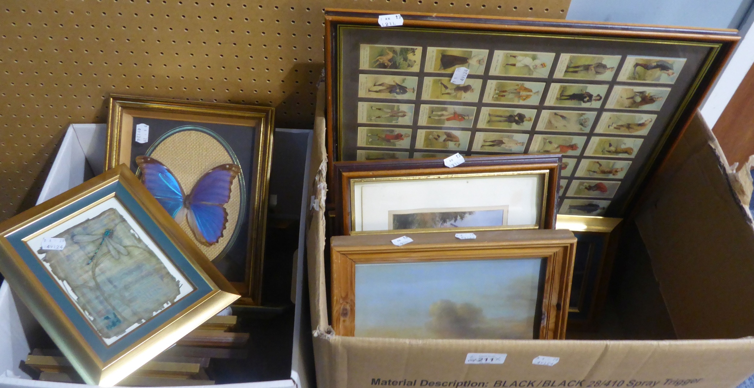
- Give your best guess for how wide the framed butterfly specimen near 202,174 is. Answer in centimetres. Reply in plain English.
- The width across the framed butterfly specimen near 202,174 works out to 17.8 centimetres.
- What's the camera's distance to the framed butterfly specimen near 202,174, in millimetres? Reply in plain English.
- The framed butterfly specimen near 202,174 sits 679 millimetres from the camera.
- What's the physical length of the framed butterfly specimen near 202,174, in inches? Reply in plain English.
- Measured along its longest side, the framed butterfly specimen near 202,174 is about 11.6 inches.
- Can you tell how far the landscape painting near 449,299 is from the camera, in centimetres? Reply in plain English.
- The z-distance from the camera to the landscape painting near 449,299 is 60.7 centimetres.
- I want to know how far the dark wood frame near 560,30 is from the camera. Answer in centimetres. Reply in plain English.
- In this image, the depth of the dark wood frame near 560,30 is roughly 53.3 centimetres.
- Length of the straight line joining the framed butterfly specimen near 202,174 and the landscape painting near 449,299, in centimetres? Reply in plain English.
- Taking depth into account, the framed butterfly specimen near 202,174 and the landscape painting near 449,299 are 34.2 centimetres apart.
